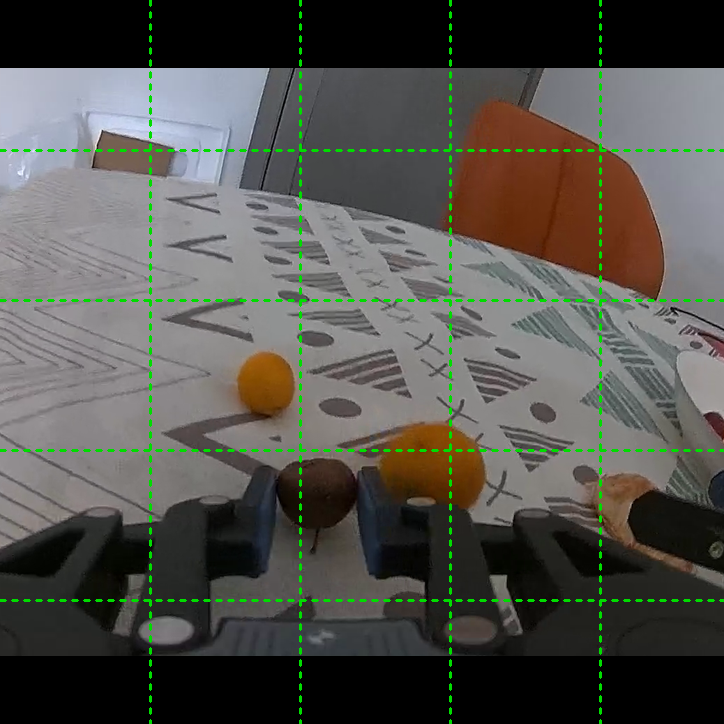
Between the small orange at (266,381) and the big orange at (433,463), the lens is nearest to the big orange.
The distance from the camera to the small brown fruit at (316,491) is 13.6 cm.
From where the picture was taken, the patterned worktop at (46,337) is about 19.7 cm away.
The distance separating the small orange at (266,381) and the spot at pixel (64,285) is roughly 12.9 cm.
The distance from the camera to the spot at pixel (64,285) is 23.4 cm.
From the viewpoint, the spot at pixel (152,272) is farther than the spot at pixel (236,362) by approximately 4.3 cm.
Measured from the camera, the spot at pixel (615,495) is 22.4 cm away.
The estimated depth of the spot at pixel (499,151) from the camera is 71.2 cm.
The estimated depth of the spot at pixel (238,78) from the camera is 137.7 cm.
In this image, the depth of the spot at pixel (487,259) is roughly 47.8 cm.
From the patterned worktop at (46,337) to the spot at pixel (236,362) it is 8.7 cm.
